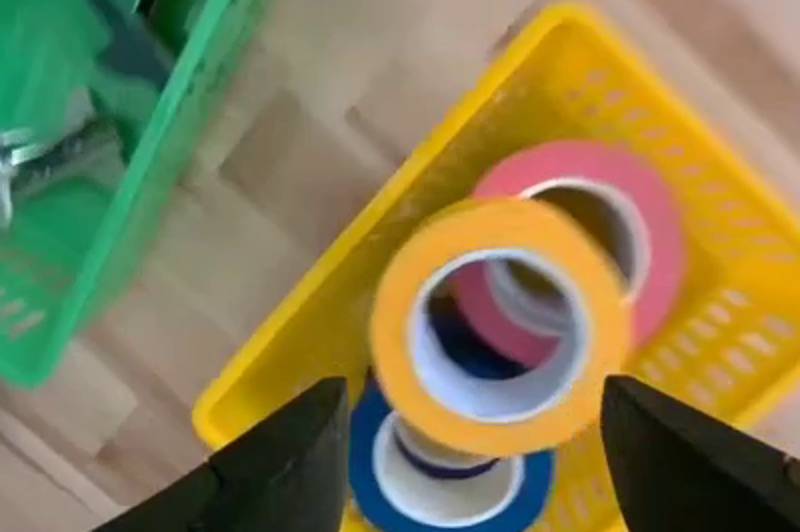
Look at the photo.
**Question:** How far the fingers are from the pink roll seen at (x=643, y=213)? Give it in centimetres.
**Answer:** About 8.1 centimetres.

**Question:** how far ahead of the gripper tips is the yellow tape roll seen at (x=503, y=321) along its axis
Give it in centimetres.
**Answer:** About 6.5 centimetres.

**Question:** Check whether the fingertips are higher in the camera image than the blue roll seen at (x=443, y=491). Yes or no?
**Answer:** Yes.

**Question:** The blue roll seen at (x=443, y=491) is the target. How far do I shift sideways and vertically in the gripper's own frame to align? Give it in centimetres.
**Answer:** 0.5 centimetres left, 7.3 centimetres down.

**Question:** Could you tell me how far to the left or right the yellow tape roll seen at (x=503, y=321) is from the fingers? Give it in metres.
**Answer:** 0.010 metres right.

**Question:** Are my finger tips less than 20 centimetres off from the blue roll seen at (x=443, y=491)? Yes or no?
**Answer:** Yes.

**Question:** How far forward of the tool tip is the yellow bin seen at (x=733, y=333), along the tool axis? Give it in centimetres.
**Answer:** About 8.2 centimetres.

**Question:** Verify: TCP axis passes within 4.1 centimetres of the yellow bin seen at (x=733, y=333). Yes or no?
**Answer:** No.

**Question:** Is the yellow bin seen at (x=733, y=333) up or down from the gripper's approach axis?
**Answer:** Down.

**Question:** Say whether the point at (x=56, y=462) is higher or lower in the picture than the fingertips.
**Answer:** Lower.

